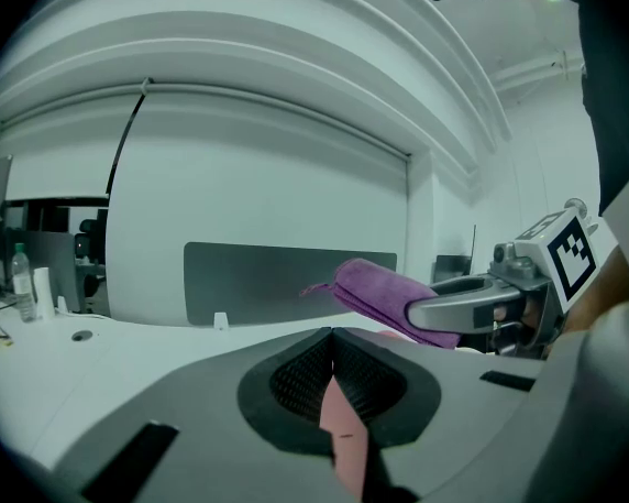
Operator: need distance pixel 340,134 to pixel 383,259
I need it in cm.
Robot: 77.7 centimeters
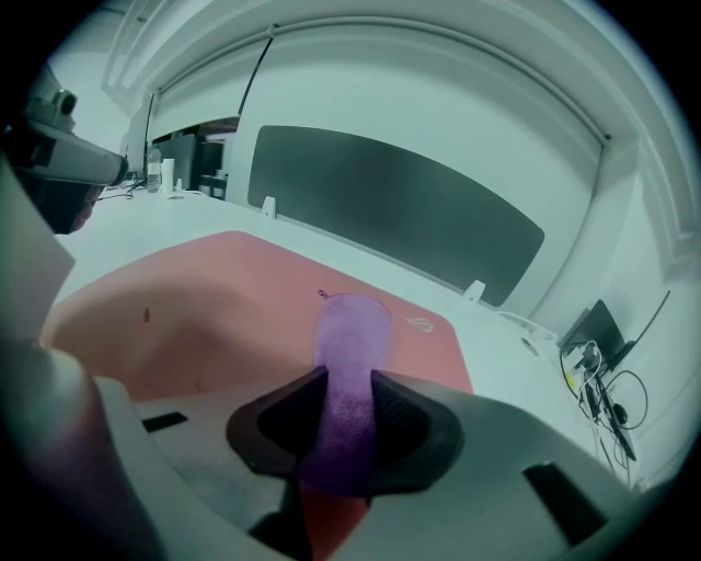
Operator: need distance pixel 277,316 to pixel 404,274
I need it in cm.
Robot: 29.6 centimeters
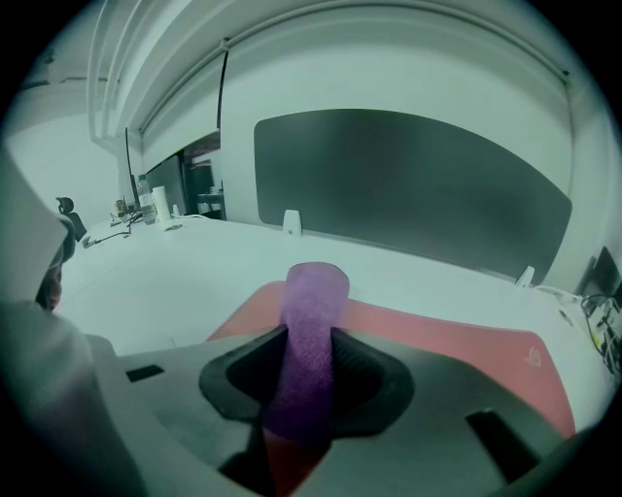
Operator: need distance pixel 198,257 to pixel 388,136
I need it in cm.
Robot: 38.8 centimeters
